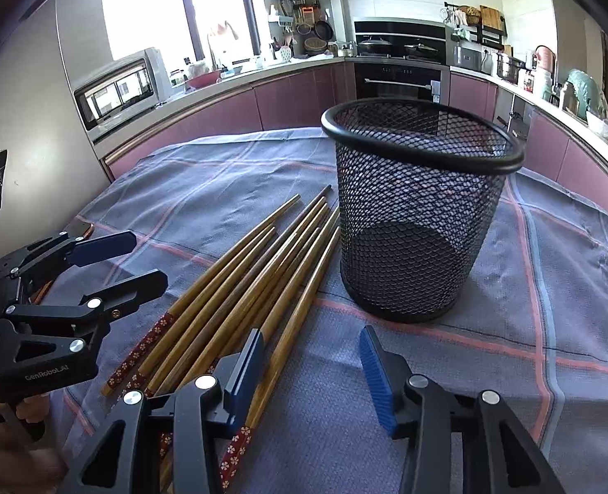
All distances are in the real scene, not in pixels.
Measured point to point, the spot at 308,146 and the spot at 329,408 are 28cm apart.
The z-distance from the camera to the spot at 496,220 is 17cm.
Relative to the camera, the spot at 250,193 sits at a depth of 24cm.
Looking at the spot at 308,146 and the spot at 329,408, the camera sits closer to the spot at 329,408.
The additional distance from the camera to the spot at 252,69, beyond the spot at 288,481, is 144cm.
